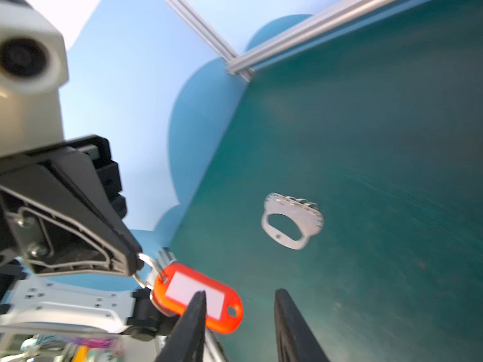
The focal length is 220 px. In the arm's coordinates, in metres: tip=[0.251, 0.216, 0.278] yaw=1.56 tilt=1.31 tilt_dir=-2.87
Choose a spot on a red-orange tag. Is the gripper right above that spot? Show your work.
Red-orange tag: pixel (176, 287)
Spot straight below the gripper: (411, 344)
Error right in the image ≈ -0.037 m
Error up in the image ≈ 0.011 m
Image right, in the arm's axes = (cos(yaw), sin(yaw)) = (cos(1.56), sin(1.56)) = (0.011, 1.000)
Image up, in the arm's axes = (-sin(yaw), cos(yaw)) = (-1.000, 0.011)
Move = error right * image right + error up * image up = -0.037 * (0.011, 1.000) + 0.011 * (-1.000, 0.011) = (-0.011, -0.037) m
New position = tip + move = (0.251, 0.216) + (-0.011, -0.037) = (0.240, 0.179) m
Length of the move = sqrt((-0.011)^2 + (-0.037)^2) = 0.039 m
Lined up (within 0.02 m)? 0.039 >= 0.02, so no
